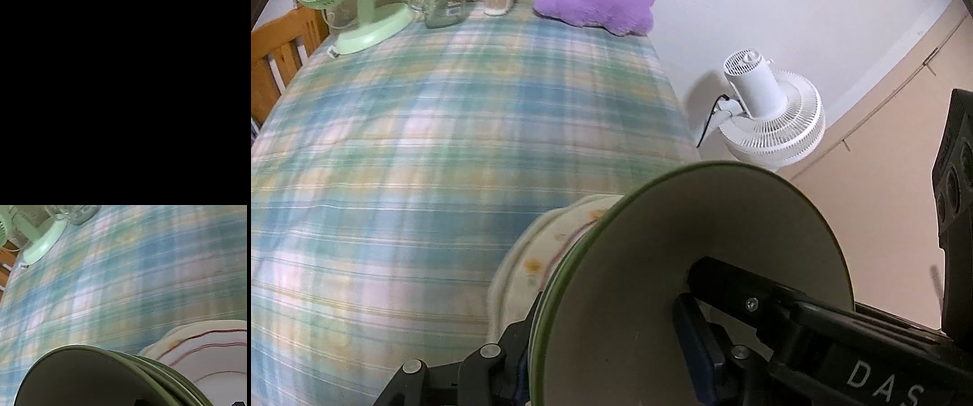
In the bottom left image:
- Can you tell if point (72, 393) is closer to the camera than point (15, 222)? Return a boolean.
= true
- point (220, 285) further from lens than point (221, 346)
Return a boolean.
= true
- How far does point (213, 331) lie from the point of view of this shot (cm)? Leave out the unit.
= 19.6
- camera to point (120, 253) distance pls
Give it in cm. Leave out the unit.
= 39.6
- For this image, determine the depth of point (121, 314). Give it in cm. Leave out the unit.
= 32.6
